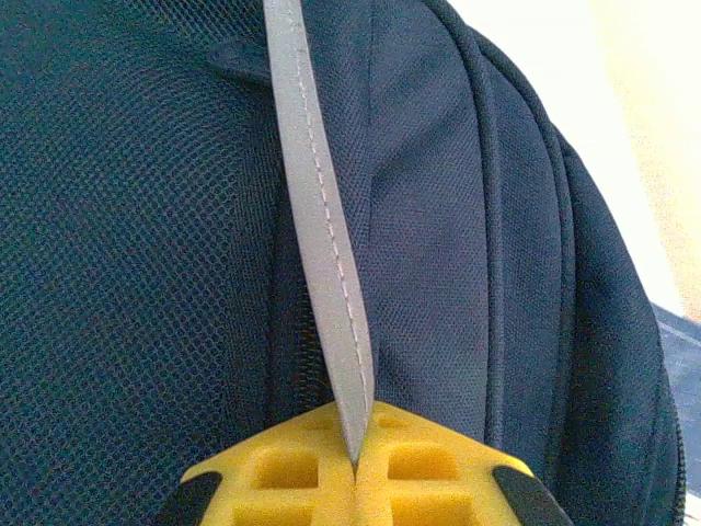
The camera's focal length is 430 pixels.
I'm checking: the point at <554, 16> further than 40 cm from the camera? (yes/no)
yes
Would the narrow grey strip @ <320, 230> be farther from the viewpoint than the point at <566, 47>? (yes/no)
no
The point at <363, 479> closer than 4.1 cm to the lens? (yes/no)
no
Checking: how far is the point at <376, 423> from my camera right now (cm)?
Approximately 8 cm.
